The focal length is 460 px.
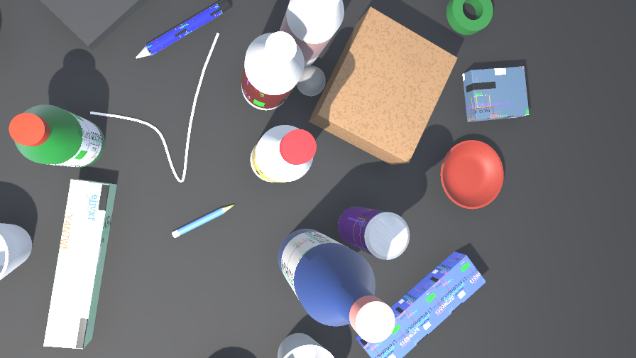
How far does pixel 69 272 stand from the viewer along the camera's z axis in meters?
0.537

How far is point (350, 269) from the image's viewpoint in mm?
414

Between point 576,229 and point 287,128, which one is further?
point 576,229

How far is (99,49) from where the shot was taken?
0.581 m

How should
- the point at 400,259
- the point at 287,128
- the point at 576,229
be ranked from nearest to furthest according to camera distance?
the point at 287,128
the point at 400,259
the point at 576,229

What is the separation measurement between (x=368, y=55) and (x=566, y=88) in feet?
1.128

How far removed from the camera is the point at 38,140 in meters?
0.428

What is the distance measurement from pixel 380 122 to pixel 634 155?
1.476 ft

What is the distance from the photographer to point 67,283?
53.7 cm

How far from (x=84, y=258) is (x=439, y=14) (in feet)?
1.877

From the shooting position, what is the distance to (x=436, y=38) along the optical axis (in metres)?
0.669

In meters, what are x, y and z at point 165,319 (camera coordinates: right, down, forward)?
(-0.196, 0.181, 0.593)

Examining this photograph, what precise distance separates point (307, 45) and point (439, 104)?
0.240 metres

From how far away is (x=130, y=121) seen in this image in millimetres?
587

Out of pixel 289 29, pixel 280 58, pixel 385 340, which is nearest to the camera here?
pixel 280 58

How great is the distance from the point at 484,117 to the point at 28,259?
0.623 meters

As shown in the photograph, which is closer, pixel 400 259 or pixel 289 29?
pixel 289 29

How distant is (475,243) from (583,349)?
24.5cm

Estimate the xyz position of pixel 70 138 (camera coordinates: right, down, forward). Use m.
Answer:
(-0.250, -0.041, 0.468)

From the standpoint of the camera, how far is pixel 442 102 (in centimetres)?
67.0

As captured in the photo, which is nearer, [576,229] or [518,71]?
[518,71]

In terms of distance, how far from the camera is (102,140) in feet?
1.872

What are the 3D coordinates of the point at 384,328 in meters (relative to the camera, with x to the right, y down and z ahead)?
(0.048, 0.108, 0.335)
